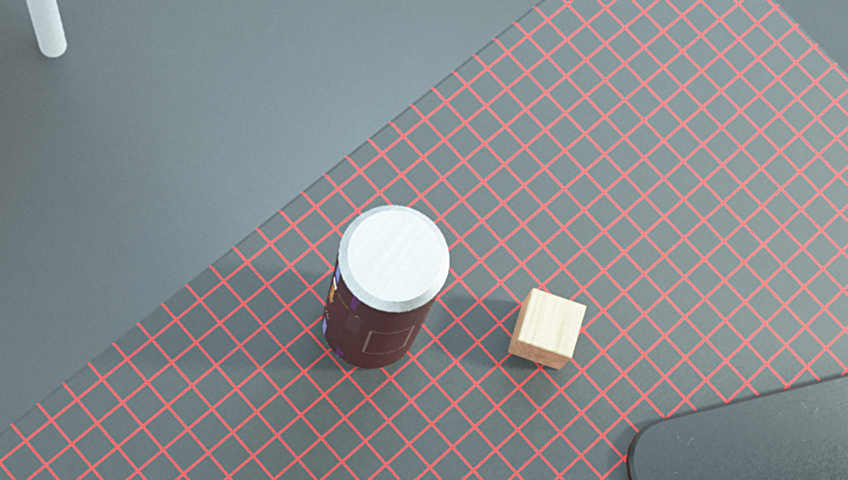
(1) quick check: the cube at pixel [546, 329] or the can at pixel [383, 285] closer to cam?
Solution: The can is the nearer one.
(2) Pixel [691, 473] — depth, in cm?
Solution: Roughly 80.9 cm from the viewpoint.
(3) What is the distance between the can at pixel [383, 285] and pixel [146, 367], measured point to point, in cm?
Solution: Around 17.8 cm.
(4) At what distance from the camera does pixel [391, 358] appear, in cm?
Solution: It's 79.3 cm away.
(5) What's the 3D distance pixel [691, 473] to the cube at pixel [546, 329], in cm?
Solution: Around 11.4 cm.
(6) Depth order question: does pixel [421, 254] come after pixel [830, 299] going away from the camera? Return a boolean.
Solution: False
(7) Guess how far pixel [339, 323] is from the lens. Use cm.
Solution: Looks like 75.3 cm.
